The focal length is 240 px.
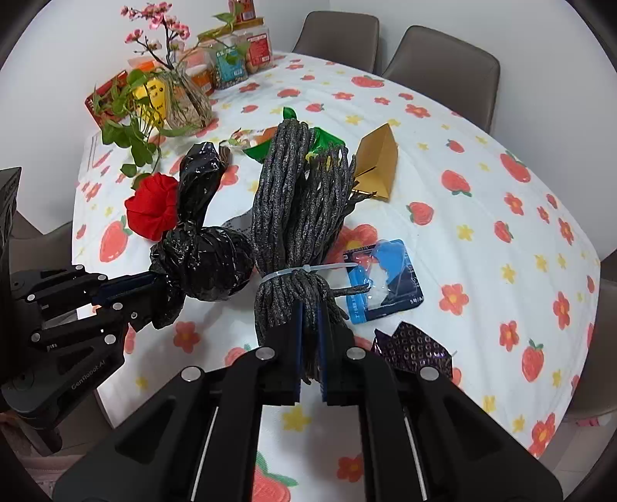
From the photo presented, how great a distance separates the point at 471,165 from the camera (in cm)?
30.1

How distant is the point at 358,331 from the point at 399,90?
1.687ft

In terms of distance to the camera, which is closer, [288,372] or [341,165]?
[288,372]

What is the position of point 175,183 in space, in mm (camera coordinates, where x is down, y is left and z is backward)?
(-78, 160, -246)

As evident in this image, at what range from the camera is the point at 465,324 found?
0.20 metres

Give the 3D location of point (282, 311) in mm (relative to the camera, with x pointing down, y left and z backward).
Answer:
(35, 14, -127)

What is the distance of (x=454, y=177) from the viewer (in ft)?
0.95

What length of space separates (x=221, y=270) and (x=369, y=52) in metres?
1.03

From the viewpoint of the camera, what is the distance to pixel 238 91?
1.531ft

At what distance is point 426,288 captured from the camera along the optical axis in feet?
0.72

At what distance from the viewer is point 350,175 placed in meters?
0.15

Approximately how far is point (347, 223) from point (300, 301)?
160mm

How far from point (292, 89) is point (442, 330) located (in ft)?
1.72

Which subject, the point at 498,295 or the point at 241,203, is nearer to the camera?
the point at 498,295

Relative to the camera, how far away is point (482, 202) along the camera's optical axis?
10.45 inches

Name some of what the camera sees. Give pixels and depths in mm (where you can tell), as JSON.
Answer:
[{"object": "blue packet", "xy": [386, 282], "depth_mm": 226}, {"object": "gold box", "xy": [378, 166], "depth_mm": 235}, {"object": "white zip tie", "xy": [306, 268]}, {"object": "purple foil wrapper", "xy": [413, 348], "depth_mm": 147}]

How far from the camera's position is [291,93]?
1.417 ft

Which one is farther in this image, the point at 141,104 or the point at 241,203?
the point at 141,104
